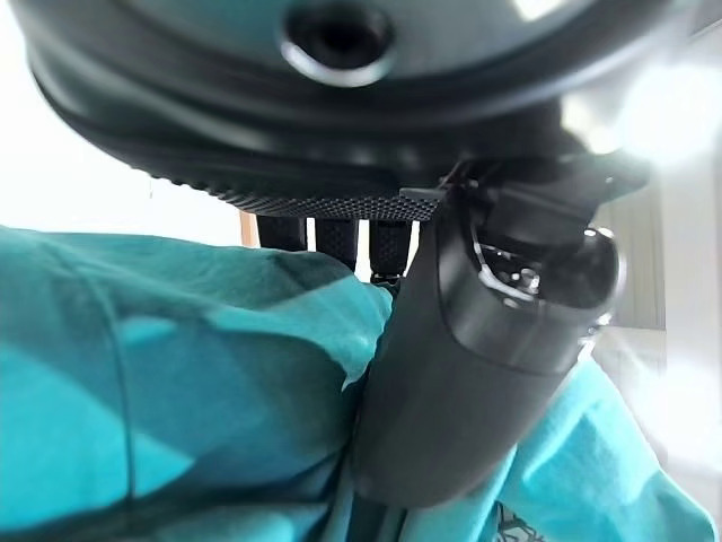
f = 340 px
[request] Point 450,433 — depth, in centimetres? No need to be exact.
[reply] 8 centimetres
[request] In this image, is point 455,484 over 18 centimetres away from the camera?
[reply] no
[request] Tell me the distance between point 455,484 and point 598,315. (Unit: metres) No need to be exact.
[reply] 0.06 metres
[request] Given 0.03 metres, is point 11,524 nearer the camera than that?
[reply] no
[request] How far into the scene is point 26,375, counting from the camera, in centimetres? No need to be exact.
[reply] 7 centimetres
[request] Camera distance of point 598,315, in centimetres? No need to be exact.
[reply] 6 centimetres
